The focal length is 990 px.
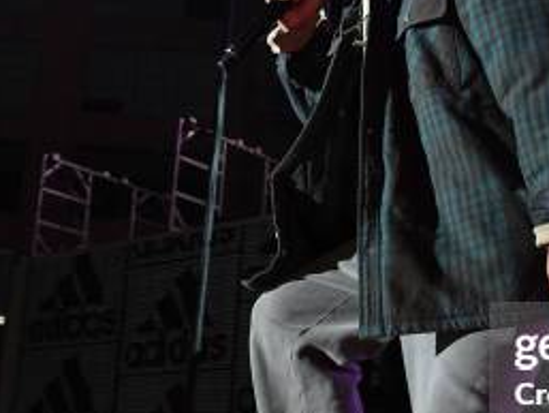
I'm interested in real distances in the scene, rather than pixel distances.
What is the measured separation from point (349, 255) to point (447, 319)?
41 cm

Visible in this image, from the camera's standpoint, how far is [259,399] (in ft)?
6.45

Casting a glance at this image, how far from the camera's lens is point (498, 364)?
1.63 meters

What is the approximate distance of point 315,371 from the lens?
1932 millimetres

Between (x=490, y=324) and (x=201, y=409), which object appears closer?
(x=490, y=324)

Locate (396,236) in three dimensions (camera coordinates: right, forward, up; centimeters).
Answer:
(23, 182, -6)

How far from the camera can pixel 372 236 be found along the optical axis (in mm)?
1860

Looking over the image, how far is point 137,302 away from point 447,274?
807 centimetres

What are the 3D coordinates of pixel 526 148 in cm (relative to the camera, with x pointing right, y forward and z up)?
(42, 161, 10)

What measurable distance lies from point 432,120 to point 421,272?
29 centimetres

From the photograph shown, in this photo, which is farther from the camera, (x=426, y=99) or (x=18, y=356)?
(x=18, y=356)

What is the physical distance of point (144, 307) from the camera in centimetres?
955

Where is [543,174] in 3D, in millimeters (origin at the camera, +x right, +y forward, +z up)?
(437, 1571, 52)

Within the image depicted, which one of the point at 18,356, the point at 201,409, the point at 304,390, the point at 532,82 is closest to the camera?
the point at 532,82

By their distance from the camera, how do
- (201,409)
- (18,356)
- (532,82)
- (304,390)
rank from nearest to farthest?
(532,82)
(304,390)
(201,409)
(18,356)

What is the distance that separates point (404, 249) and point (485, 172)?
0.21 m

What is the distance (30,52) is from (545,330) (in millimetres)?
23489

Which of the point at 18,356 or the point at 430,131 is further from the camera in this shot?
the point at 18,356

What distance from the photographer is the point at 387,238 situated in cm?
182

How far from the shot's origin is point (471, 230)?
173 cm

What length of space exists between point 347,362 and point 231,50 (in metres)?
1.41

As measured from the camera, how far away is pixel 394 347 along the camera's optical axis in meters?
3.34

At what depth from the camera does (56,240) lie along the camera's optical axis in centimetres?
2202
